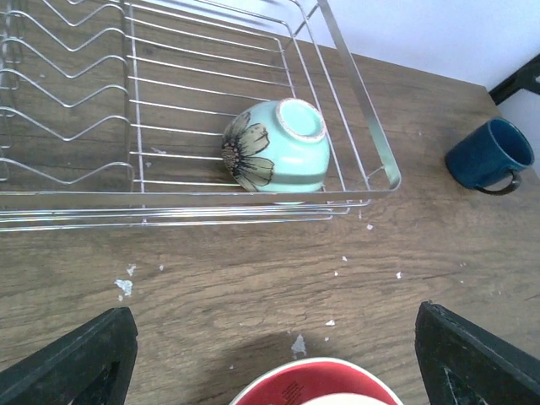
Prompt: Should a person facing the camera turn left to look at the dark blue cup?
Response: yes

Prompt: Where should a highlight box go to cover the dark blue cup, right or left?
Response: right

